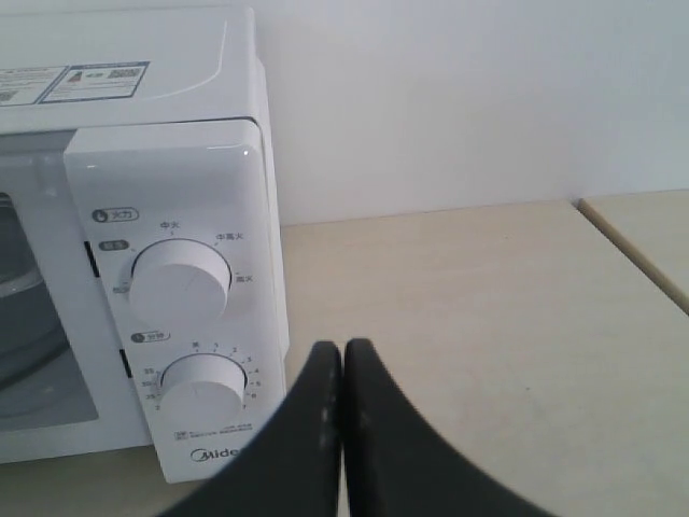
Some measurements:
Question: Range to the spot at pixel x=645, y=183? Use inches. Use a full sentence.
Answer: Along the camera's viewing axis, the spot at pixel x=645, y=183 is 28.7 inches out.

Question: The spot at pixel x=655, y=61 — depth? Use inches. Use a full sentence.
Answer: The spot at pixel x=655, y=61 is at a depth of 24.3 inches.

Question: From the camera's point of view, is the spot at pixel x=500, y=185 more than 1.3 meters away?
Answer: No

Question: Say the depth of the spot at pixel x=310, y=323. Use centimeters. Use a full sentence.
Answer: Relative to the camera, the spot at pixel x=310, y=323 sits at a depth of 52.4 centimeters.

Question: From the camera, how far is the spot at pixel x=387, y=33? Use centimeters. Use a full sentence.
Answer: The camera sees the spot at pixel x=387, y=33 at a depth of 55.3 centimeters.

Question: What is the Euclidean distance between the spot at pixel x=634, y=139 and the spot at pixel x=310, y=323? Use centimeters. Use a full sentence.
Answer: The distance separating the spot at pixel x=634, y=139 and the spot at pixel x=310, y=323 is roughly 48.0 centimeters.

